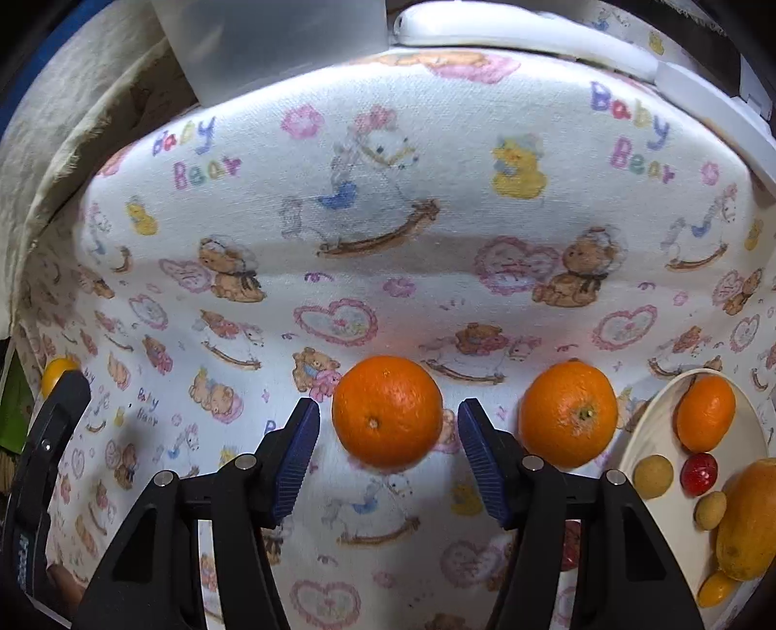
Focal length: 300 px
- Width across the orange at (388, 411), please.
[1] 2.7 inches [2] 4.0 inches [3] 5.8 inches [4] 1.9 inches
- [4]
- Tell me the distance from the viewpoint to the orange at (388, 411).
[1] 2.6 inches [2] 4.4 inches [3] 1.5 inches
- [2]
